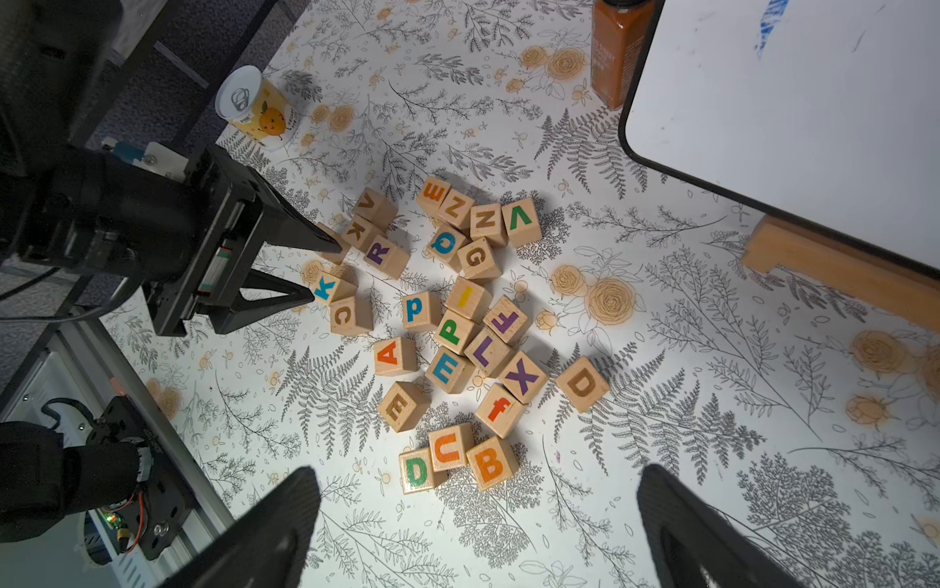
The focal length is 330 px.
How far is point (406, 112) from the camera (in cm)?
40.9
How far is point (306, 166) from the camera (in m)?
0.441
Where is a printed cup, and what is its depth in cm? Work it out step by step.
Location: (252, 105)
Opposite edges: (239, 128), (277, 89)
Span in the image = √((277 - 239)² + (128 - 89)²) = 54 px
Actual span ≈ 6.8 cm
Distance from the camera = focal length · actual span / span in the image = 330 · 6.8 / 54 = 41.6 cm
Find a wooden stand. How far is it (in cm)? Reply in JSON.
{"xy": [853, 274], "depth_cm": 19.7}
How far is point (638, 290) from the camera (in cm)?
28.2
